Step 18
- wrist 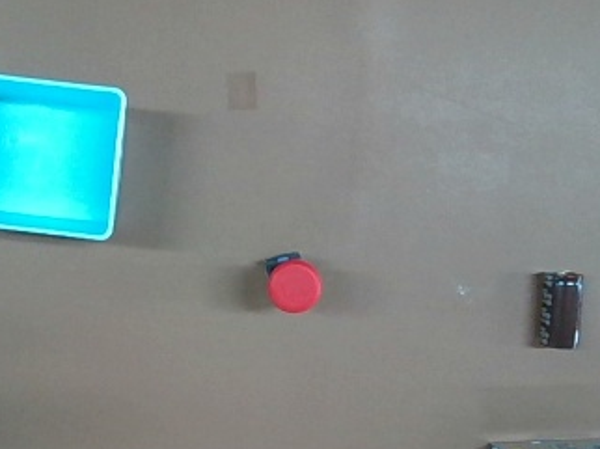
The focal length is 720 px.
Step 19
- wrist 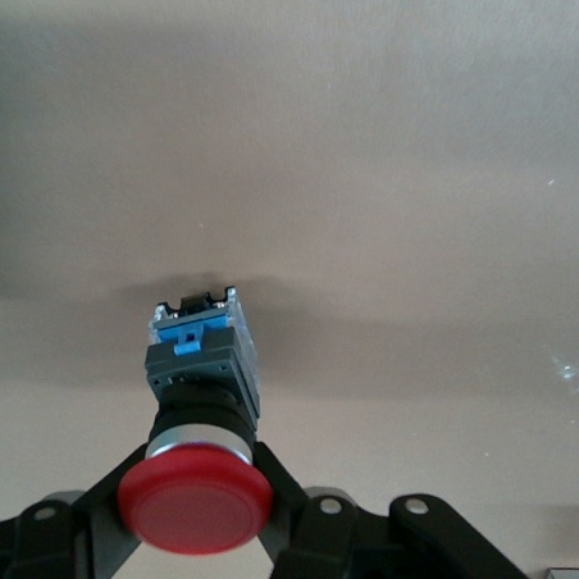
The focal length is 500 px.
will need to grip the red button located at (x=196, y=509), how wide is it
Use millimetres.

38 millimeters

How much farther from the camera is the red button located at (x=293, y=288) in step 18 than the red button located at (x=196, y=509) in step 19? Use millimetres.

400 millimeters

